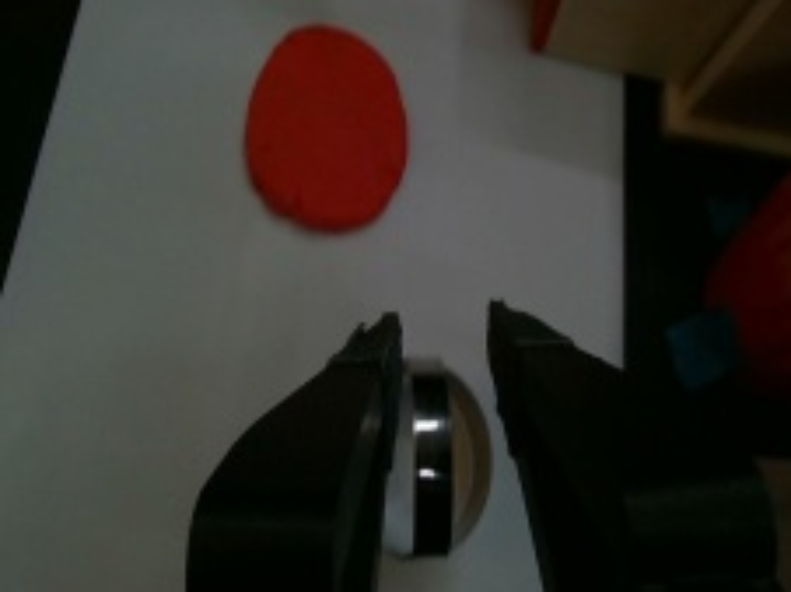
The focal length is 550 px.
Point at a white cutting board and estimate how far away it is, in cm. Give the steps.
Position in the image: (145, 352)
Edge pixels: (32, 181), (621, 269)
Apparent size = √((621 − 32)² + (269 − 181)²) = 596 px
Physical size ≈ 25.6 cm
Depth = focal length × physical size / apparent size = 550 × 25.6 / 596 = 23.6 cm
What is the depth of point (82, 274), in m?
0.22
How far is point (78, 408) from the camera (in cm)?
21.2
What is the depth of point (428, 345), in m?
0.23
